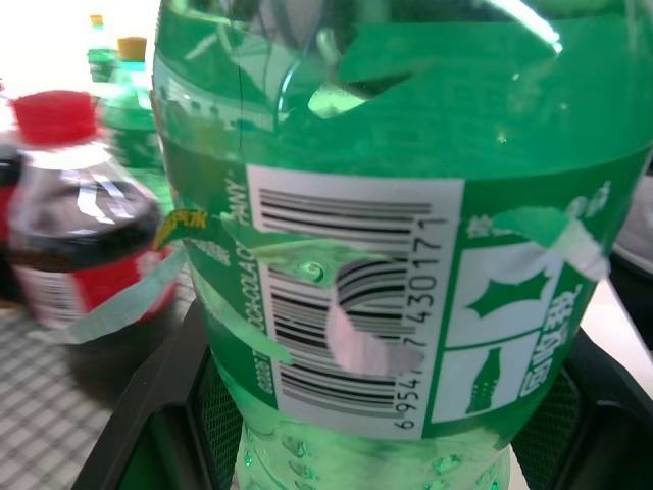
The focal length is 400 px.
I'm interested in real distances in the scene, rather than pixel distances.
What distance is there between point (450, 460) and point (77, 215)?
160mm

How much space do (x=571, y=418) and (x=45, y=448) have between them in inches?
9.20

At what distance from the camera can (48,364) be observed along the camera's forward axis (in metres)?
0.24

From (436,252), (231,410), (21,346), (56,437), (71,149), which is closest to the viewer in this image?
(436,252)

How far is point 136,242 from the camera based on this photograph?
170 millimetres

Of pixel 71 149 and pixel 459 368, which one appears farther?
pixel 71 149

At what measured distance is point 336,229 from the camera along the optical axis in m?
0.05

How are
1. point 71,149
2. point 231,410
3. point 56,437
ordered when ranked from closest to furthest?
point 231,410 → point 71,149 → point 56,437

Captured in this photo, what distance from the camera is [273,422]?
6.1cm

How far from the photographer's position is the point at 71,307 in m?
0.17

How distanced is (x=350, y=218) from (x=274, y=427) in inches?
1.45

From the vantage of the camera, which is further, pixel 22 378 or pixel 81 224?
pixel 22 378

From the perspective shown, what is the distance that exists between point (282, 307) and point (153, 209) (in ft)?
0.49

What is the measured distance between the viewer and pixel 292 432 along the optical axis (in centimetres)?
6.1

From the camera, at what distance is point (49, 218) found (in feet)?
0.52

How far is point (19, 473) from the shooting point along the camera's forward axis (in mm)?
186

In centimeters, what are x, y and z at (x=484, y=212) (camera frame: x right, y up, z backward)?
(1.7, 0.4, -4.4)

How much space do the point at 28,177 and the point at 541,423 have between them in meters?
0.20

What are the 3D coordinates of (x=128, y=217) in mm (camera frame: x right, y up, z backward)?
(-84, 12, -168)

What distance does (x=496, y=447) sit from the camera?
63mm

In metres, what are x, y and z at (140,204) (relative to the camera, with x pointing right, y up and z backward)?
(-0.082, 0.019, -0.176)

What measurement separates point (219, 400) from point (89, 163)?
5.38 inches
